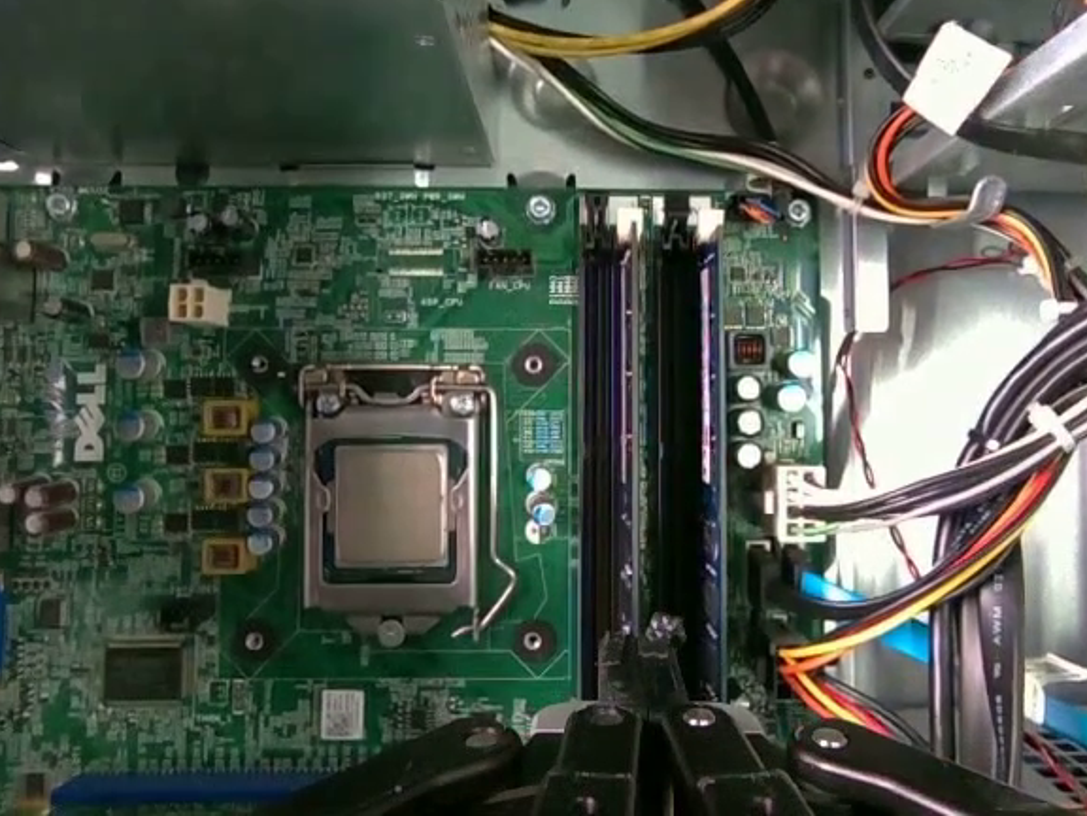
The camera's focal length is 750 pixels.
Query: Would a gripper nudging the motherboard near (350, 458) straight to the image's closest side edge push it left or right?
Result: left
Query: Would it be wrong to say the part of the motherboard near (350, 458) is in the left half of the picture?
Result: no
